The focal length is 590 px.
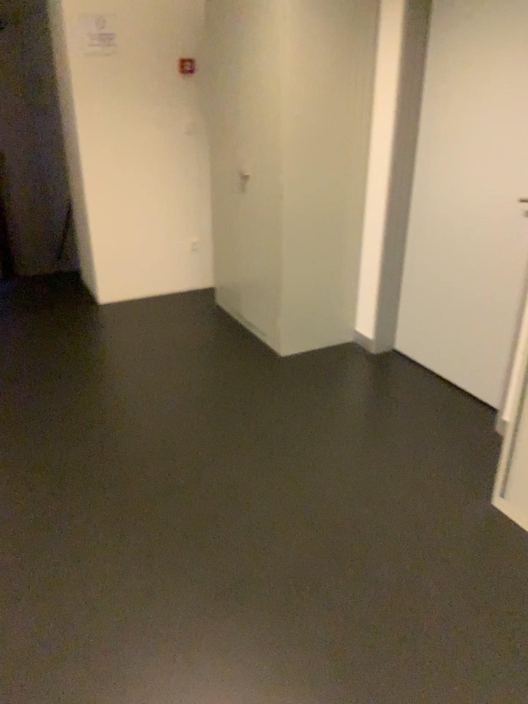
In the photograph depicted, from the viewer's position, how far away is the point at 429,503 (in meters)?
2.23

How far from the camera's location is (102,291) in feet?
13.5

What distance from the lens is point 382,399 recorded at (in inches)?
116

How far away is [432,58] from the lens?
2814 mm

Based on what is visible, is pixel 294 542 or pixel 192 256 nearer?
pixel 294 542

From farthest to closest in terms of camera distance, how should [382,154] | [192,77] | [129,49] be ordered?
[192,77], [129,49], [382,154]

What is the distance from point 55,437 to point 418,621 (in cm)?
167

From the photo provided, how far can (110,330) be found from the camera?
3.72m

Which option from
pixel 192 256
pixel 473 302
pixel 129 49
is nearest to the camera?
pixel 473 302

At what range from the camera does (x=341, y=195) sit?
3145mm

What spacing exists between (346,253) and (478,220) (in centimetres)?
78

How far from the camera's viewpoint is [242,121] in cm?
339

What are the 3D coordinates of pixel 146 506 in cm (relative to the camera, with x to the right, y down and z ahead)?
(-43, 60, 219)

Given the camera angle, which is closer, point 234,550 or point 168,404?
point 234,550

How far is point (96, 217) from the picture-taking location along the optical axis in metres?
3.90

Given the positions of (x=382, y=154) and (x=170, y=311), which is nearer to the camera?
(x=382, y=154)

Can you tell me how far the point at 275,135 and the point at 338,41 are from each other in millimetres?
514

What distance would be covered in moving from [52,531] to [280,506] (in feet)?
2.67

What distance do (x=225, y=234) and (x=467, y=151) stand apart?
174 cm

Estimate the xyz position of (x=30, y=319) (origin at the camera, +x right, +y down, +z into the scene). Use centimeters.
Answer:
(-151, -16, 385)

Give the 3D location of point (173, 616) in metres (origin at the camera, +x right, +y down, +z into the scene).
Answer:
(-0.26, 0.80, 1.75)

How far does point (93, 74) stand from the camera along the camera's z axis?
359 cm

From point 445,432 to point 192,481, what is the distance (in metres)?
1.16
